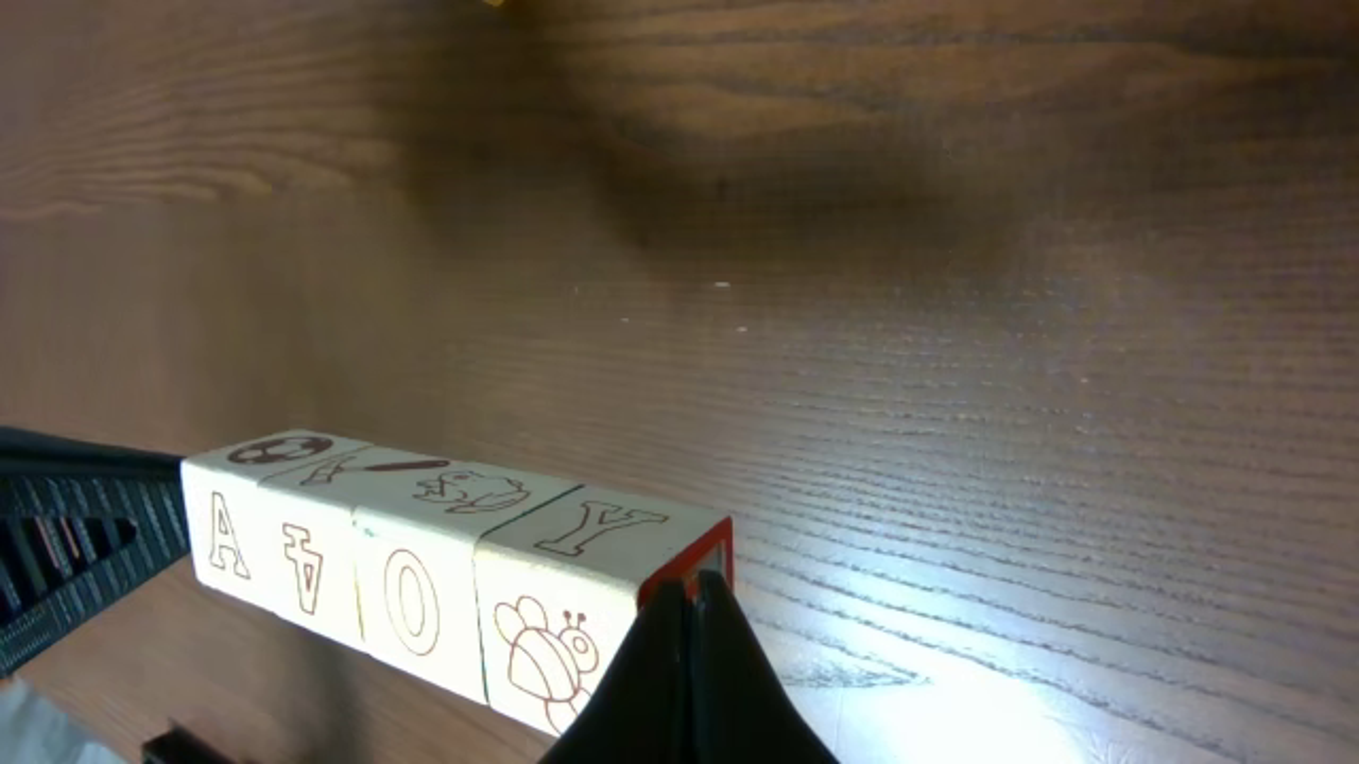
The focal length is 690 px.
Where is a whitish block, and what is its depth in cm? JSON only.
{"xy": [574, 563], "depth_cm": 9.8}
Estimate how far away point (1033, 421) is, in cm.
19.7
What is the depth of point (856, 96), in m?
0.216
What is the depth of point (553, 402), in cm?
29.0
